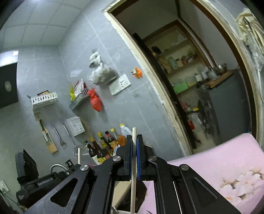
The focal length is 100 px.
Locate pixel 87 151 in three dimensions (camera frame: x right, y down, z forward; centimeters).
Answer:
(-39.4, 38.8, 80.4)

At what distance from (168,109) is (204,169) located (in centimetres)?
42.9

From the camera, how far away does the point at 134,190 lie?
8.7 cm

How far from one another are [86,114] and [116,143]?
0.419m

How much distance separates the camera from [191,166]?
311 mm

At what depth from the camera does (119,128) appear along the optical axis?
0.824 metres

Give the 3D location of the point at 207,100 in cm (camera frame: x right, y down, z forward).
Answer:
(78.1, -7.7, 86.0)

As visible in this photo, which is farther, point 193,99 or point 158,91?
point 193,99

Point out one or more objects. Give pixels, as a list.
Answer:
- pink flowered tablecloth (224, 163)

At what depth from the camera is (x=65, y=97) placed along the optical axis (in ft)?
2.907

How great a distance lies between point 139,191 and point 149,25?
230.5 cm

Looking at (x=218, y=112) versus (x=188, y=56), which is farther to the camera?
(x=188, y=56)

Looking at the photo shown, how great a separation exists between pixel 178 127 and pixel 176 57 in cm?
155.4

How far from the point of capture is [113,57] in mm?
691

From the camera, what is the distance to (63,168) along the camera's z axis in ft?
1.880

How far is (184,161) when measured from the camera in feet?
1.136

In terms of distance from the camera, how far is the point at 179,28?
4.445ft

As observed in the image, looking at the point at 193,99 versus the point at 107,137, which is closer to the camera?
the point at 107,137
